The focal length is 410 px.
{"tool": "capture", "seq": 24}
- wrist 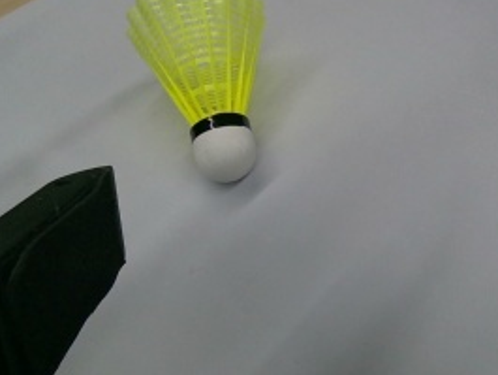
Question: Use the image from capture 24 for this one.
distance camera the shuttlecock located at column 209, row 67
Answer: It's 17.2 centimetres away.

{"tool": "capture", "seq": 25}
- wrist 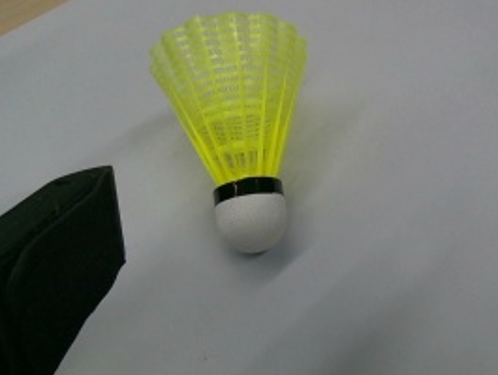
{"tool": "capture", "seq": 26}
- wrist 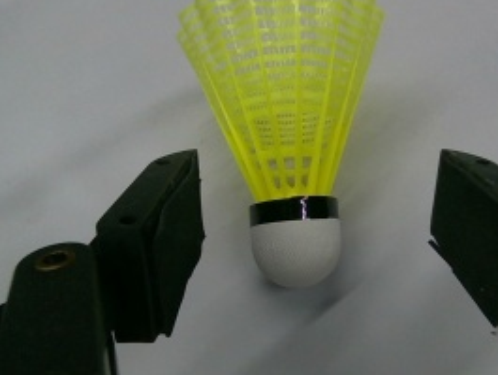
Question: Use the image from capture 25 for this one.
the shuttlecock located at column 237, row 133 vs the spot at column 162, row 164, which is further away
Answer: The spot at column 162, row 164 is deeper.

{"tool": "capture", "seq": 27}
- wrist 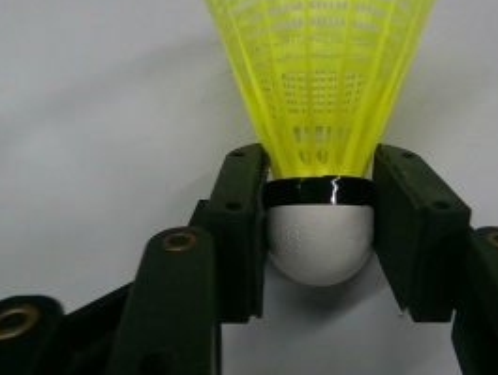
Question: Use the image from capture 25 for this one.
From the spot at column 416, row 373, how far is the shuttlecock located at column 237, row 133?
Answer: The distance is about 10.1 centimetres.

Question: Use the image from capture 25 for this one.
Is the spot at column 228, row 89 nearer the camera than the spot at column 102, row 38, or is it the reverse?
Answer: It's the spot at column 228, row 89.

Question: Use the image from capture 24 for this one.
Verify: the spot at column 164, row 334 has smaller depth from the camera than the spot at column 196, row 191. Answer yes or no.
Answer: yes

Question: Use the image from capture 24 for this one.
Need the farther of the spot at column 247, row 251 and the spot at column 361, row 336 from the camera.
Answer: Probably the spot at column 247, row 251.

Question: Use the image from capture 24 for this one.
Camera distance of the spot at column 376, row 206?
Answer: 16.6 centimetres, roughly.

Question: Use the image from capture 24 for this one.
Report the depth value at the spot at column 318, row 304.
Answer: Somewhere near 14.8 centimetres.

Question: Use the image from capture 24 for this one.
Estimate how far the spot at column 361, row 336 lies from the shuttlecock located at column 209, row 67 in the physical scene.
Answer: Roughly 12.1 centimetres in a straight line.

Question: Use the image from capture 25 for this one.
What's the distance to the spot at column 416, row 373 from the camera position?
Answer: Its depth is about 12.9 centimetres.

